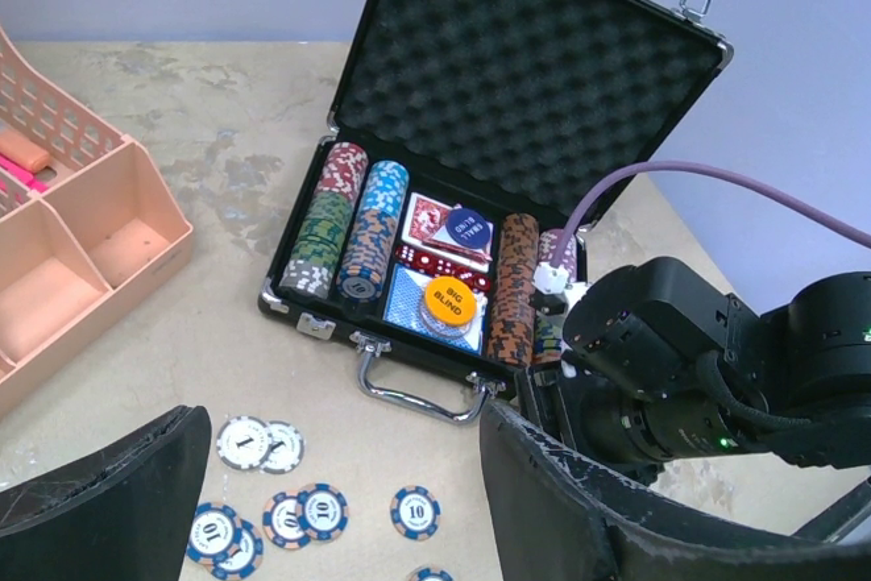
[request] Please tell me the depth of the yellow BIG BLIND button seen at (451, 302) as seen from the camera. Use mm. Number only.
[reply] 495
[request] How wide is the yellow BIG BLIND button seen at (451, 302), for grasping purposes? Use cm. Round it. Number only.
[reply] 5
